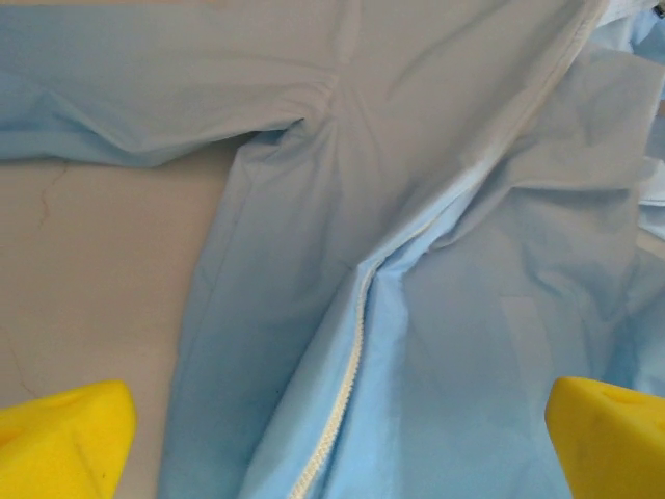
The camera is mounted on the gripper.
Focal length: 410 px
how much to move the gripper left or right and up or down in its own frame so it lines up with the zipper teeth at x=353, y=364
It's 0.010 metres to the right and 0.091 metres down in the gripper's frame.
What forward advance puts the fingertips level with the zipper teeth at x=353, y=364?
Estimated 0.116 metres.
